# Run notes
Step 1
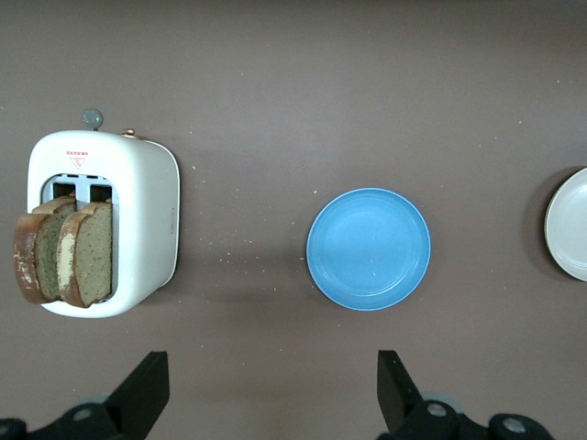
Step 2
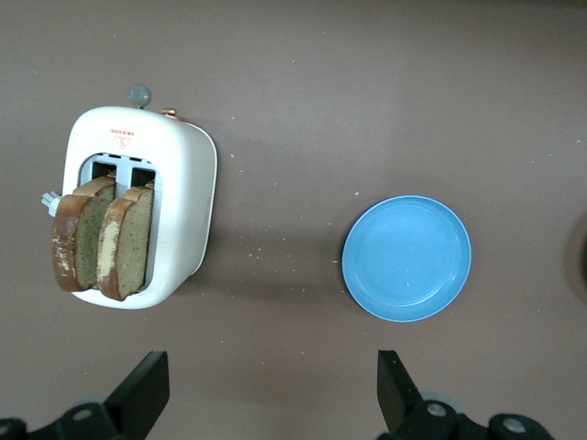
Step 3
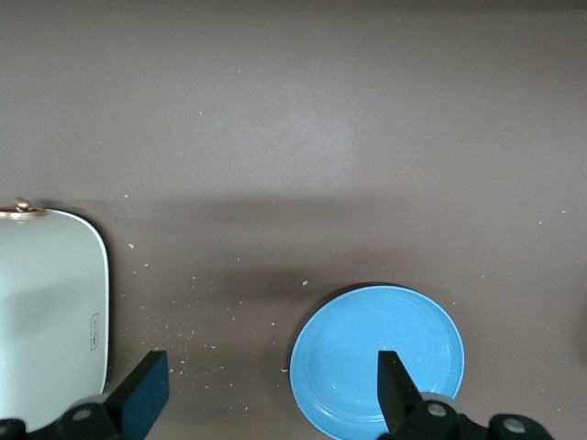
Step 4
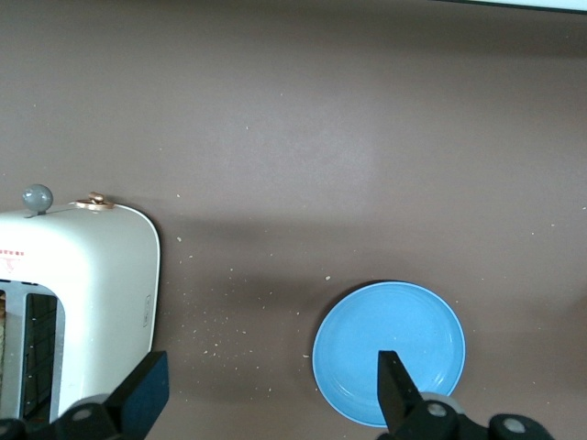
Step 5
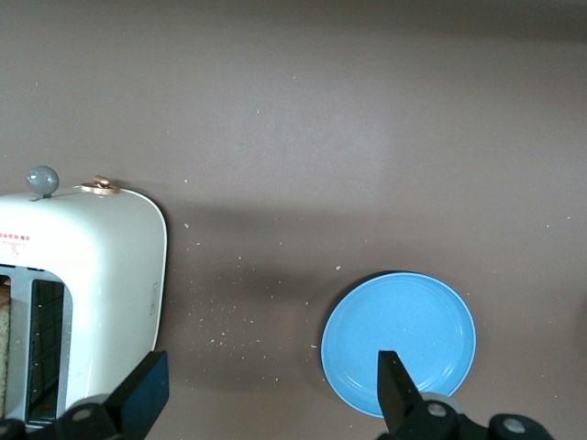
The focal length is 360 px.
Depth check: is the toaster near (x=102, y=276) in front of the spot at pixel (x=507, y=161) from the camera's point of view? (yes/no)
yes

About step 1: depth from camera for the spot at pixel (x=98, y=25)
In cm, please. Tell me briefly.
The spot at pixel (x=98, y=25) sits 53.1 centimeters from the camera.

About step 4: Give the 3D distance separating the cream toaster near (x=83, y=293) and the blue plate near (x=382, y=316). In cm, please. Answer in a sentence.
The real-world distance between the cream toaster near (x=83, y=293) and the blue plate near (x=382, y=316) is approximately 34.4 centimeters.

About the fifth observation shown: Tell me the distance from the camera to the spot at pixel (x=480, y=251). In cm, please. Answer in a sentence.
Relative to the camera, the spot at pixel (x=480, y=251) sits at a depth of 45.8 centimeters.

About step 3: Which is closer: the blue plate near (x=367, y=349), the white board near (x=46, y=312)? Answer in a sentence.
From the camera's viewpoint, the closer of the blue plate near (x=367, y=349) and the white board near (x=46, y=312) is the white board.

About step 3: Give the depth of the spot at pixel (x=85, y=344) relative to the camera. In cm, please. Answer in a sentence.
Measured from the camera, the spot at pixel (x=85, y=344) is 34.6 centimeters away.

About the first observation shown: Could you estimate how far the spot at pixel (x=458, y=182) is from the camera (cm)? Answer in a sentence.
The photo places the spot at pixel (x=458, y=182) at a depth of 57.8 centimeters.

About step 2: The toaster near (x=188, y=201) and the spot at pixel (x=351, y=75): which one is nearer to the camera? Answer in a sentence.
Between the toaster near (x=188, y=201) and the spot at pixel (x=351, y=75), the one more in the foreground is the toaster near (x=188, y=201).

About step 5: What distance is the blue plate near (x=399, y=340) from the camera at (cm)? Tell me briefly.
The blue plate near (x=399, y=340) sits 46.6 centimeters from the camera.

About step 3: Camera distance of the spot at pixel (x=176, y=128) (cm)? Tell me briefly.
The spot at pixel (x=176, y=128) sits 37.1 centimeters from the camera.

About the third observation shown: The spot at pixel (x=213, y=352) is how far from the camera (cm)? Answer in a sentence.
Seen from the camera, the spot at pixel (x=213, y=352) lies at a depth of 41.4 centimeters.

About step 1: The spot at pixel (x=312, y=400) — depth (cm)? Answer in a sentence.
From the lens, the spot at pixel (x=312, y=400) is about 61.5 centimeters away.

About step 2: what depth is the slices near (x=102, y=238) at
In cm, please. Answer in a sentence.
Seen from the camera, the slices near (x=102, y=238) lie at a depth of 31.3 centimeters.

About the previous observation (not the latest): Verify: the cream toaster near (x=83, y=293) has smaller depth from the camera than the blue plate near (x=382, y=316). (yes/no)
yes

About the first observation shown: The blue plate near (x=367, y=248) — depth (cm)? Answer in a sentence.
The estimated depth of the blue plate near (x=367, y=248) from the camera is 58.1 centimeters.

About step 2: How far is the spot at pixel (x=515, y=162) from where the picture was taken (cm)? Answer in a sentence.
The spot at pixel (x=515, y=162) has a depth from the camera of 54.3 centimeters.

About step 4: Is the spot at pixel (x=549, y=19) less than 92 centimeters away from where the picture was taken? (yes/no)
yes

